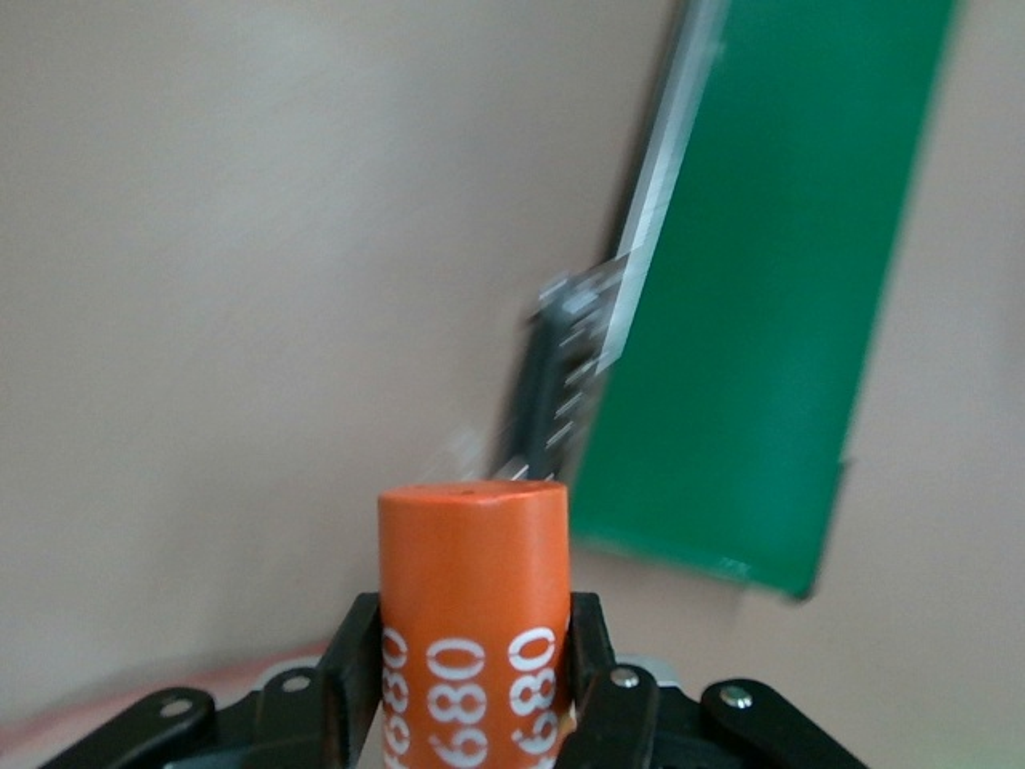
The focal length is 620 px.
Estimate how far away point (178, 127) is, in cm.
28.7
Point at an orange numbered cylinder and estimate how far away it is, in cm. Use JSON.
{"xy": [474, 553], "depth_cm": 12.5}
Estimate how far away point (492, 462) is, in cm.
33.7
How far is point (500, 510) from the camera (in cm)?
12.6
